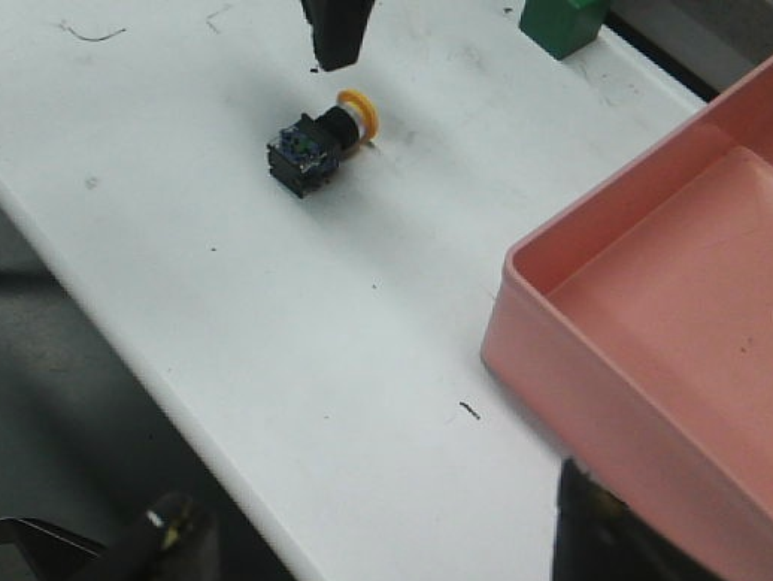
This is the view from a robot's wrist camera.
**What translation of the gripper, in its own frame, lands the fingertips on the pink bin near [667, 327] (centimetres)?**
19 cm to the right, 9 cm down and 35 cm forward

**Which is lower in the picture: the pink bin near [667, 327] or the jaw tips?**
the jaw tips

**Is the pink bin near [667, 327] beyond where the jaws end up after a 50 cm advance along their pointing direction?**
no

